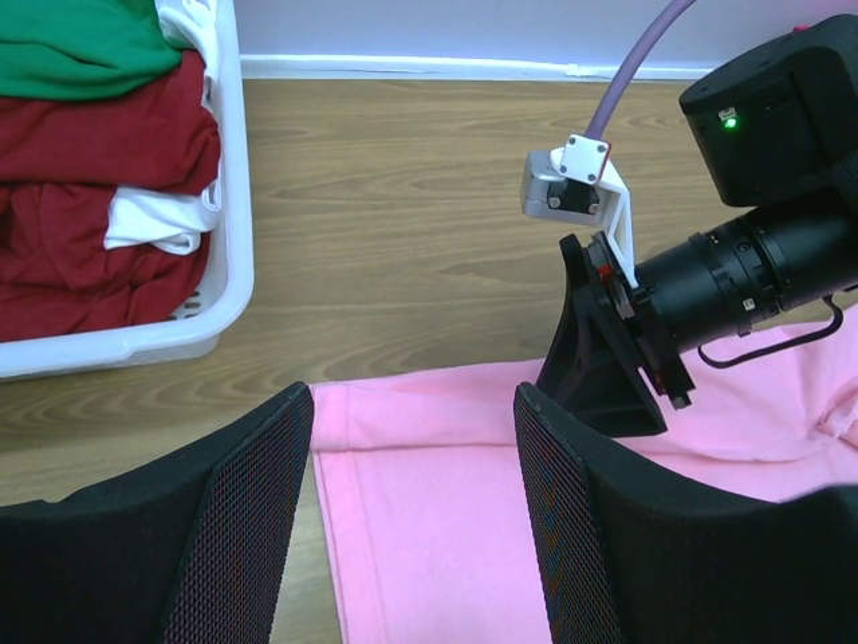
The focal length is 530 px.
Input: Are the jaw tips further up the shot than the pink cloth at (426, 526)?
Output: Yes.
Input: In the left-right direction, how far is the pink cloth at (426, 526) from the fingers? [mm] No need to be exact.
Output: Measured sideways from the fingers, the position of the pink cloth at (426, 526) is 3 mm to the right.
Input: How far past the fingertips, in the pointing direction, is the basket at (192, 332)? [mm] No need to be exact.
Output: The approach-axis offset between the TCP and the basket at (192, 332) is 88 mm.
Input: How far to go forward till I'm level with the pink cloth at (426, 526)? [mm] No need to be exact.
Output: Along where the gripper points, the separation between its tips and the pink cloth at (426, 526) is 39 mm.
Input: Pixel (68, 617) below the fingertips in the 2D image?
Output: Yes.
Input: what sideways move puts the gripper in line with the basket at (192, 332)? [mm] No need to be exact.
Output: To line the gripper up with the basket at (192, 332), it needs to move 116 mm to the left.
